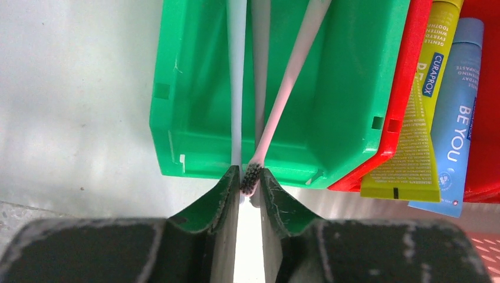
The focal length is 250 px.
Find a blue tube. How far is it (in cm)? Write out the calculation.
Location: (455, 105)
Opposite edges: (433, 212), (483, 27)
Apparent size = √((483 - 433)² + (212 - 27)²) = 192 px
True size ≈ 14.5 cm
Depth = focal length · true size / apparent size = 250 · 14.5 / 192 = 18.9 cm
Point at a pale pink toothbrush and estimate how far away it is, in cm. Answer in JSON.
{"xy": [252, 169], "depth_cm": 14.9}
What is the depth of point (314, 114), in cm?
20.4
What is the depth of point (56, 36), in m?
0.17
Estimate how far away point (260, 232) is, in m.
0.23
